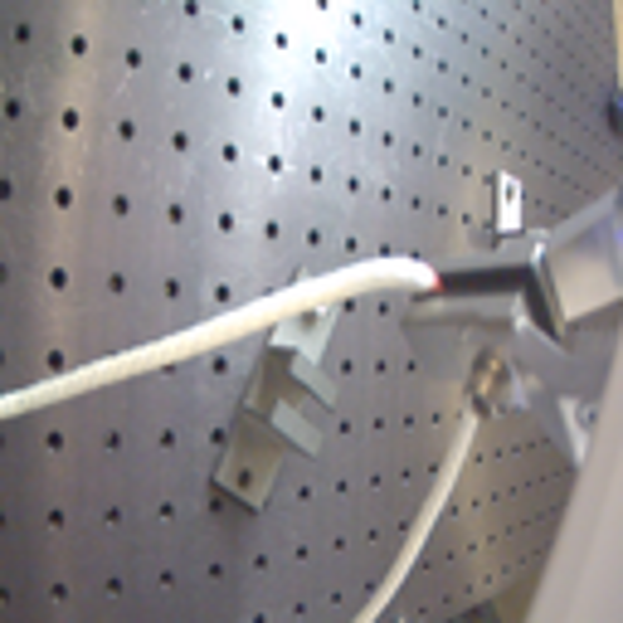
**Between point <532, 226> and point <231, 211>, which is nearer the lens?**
point <231, 211>

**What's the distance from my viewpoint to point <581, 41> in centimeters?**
44.6 cm

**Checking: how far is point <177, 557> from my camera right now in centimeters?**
21.4 cm

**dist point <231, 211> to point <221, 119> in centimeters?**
3.2 cm

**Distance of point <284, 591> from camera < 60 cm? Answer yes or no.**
yes

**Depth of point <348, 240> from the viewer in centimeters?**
27.7 cm

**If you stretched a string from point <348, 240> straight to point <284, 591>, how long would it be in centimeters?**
14.4 cm

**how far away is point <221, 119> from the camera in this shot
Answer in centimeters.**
22.4 cm

